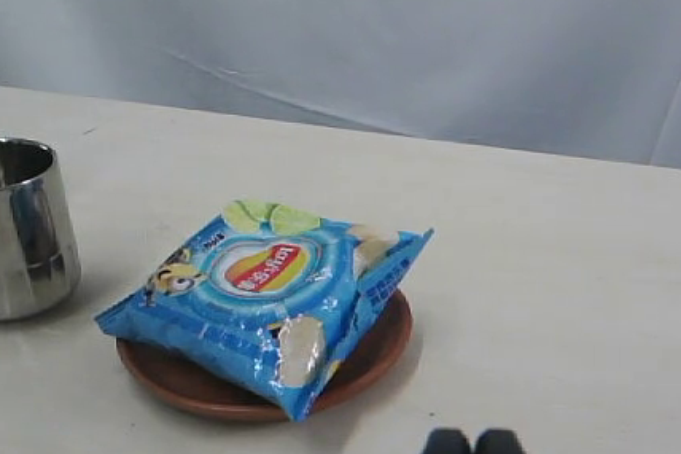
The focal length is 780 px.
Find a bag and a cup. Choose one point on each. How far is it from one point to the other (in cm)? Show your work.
Bag: pixel (264, 305), depth ~ 38.4 cm
Cup: pixel (7, 228), depth ~ 41.2 cm
Gap across the image ~ 14.5 cm
Depth gap = 41.2 - 38.4 = 2.8 cm
Straight-line distance = sqrt(gap across the image**2 + depth gap**2) = sqrt(14.5**2 + 2.8**2) = 14.8 cm
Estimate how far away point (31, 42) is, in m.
0.894
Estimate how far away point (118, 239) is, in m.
0.532
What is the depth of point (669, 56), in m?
0.847
